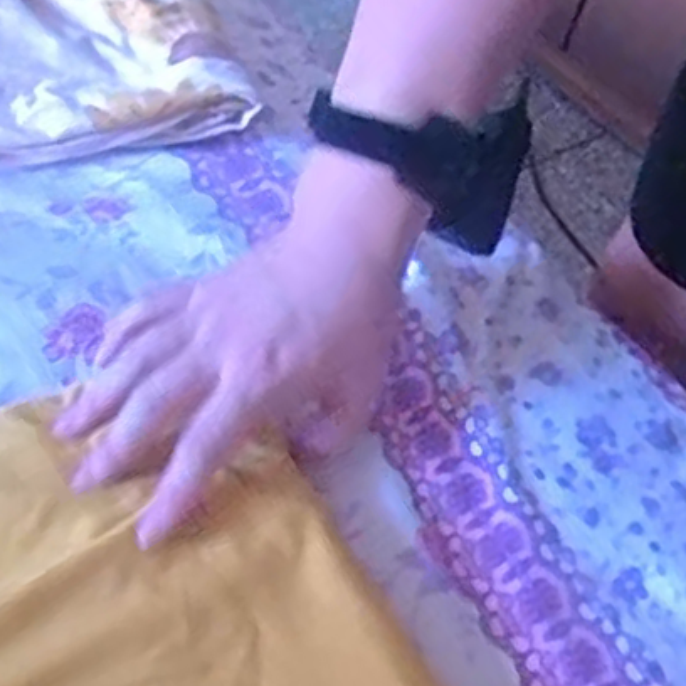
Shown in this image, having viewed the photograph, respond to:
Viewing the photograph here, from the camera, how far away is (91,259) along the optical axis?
1.778 feet

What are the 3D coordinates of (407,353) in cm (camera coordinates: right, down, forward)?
(3.3, 0.4, 54.7)

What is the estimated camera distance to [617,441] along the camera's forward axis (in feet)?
1.766

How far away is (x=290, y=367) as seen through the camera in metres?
0.438

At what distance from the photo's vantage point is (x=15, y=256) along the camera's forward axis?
52.9cm

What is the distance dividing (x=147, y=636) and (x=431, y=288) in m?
0.259

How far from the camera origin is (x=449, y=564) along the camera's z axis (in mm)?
481

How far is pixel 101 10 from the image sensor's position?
60.9 centimetres

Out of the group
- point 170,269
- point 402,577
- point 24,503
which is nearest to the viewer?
point 24,503

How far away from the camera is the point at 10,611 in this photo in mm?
386

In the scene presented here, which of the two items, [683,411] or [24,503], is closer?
[24,503]

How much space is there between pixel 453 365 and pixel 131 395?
0.183 metres

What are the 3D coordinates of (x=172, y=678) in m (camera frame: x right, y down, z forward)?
(-0.065, 0.124, 0.391)

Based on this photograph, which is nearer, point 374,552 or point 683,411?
point 374,552

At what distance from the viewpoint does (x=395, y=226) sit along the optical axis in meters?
0.449

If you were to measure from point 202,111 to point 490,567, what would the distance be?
0.296 metres

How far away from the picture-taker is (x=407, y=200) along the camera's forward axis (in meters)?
0.447

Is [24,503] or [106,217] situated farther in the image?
[106,217]

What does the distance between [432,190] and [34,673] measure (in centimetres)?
26.2

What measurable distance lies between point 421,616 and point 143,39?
1.228ft

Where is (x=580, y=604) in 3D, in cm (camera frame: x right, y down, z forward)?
(10.4, 11.3, 47.9)

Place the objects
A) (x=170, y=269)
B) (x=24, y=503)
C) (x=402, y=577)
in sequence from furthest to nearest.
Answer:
(x=170, y=269) > (x=402, y=577) > (x=24, y=503)

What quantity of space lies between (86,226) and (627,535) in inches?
12.69
